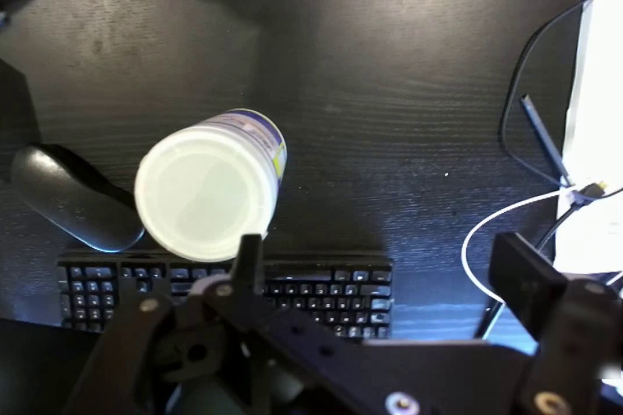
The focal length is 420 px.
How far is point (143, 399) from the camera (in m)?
0.081
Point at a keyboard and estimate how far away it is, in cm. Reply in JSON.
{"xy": [337, 286], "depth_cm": 54.6}
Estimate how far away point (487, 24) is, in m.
0.477
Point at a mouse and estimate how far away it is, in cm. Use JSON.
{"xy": [60, 185], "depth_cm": 49.8}
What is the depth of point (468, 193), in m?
0.540
